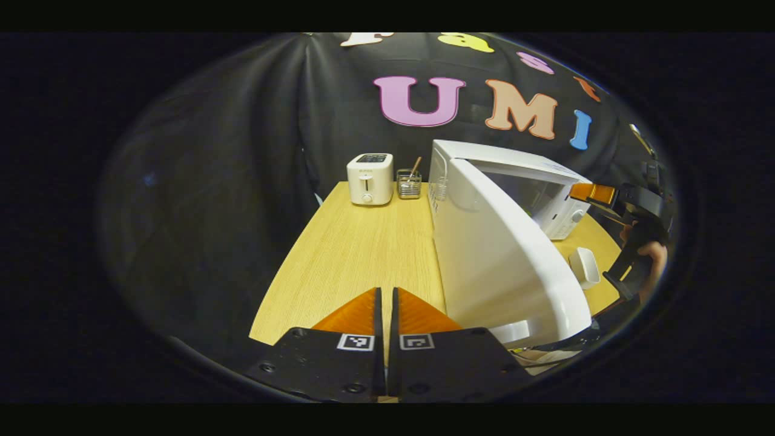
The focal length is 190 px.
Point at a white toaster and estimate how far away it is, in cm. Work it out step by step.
Position in the image: (370, 168)
Opposite edges: (347, 180), (393, 178)
Size in pixels = sqrt((393 - 347)**2 + (180 - 178)**2) = 46 px
Physical size ~ 13.4 cm
Depth = focal length * physical size / size in pixels = 190 * 13.4 / 46 = 55.3 cm
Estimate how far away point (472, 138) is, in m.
0.611
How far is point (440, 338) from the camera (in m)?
0.073
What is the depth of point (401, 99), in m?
0.558
